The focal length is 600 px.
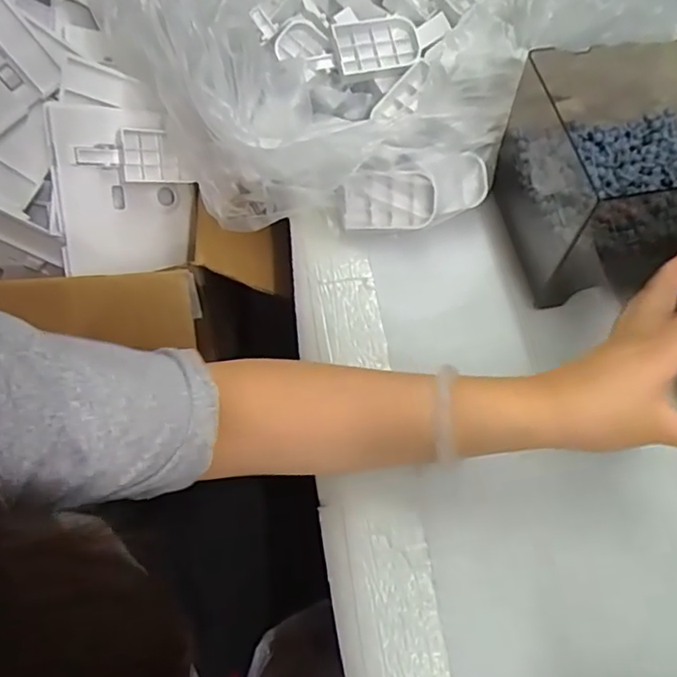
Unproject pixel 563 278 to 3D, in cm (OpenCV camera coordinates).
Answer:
(17.0, -4.5, 45.4)

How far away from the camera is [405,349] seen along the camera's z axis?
0.502 metres

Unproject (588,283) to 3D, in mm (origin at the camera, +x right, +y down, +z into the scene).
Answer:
(194, -42, 465)

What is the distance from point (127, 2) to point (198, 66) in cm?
13.7

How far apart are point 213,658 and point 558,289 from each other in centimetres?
47.5

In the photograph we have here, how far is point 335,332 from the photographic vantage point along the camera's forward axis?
18.80 inches

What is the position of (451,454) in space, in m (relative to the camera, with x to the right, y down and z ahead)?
(0.070, 0.072, 0.374)

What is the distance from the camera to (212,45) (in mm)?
472

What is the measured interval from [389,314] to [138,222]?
0.257m

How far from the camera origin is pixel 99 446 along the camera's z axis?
0.931 feet

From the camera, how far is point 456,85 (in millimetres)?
471

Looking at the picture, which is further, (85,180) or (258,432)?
(85,180)

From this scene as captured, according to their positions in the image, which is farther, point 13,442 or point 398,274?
point 398,274

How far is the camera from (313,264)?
508 millimetres

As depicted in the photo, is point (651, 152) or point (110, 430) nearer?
point (110, 430)

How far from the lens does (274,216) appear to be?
0.483 meters

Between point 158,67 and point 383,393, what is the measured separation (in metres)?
0.356

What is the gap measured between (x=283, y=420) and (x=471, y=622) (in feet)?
0.582

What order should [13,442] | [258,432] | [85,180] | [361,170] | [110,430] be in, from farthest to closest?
[85,180] > [361,170] > [258,432] > [110,430] > [13,442]

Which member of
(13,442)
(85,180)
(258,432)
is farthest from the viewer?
(85,180)

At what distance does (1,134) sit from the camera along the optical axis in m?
0.549

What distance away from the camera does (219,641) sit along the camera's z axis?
589 mm

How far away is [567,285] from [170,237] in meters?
0.377
